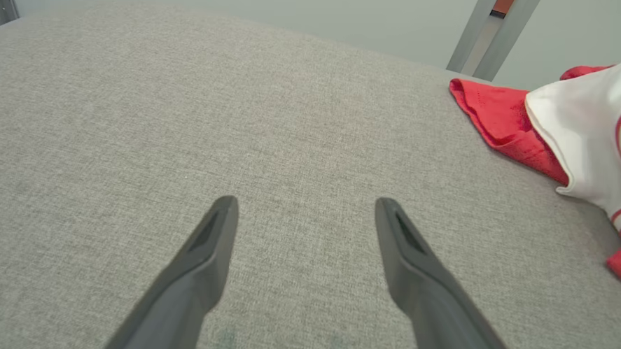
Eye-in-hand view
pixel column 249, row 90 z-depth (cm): 27.2
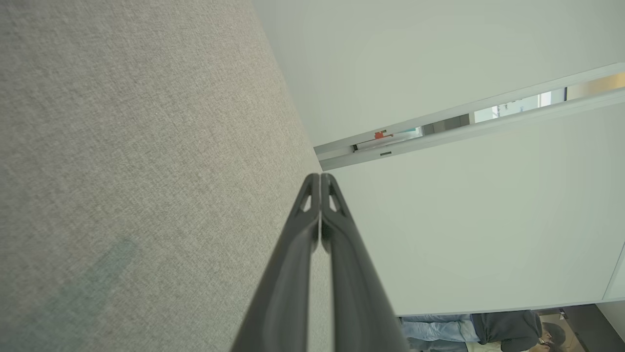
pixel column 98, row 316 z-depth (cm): 11.5
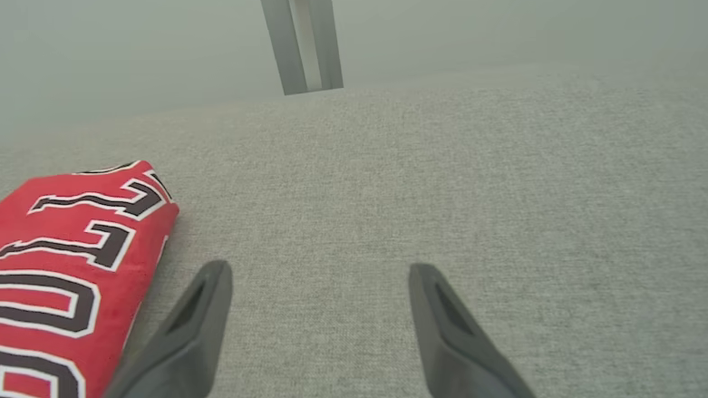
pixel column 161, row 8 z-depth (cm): 62.1
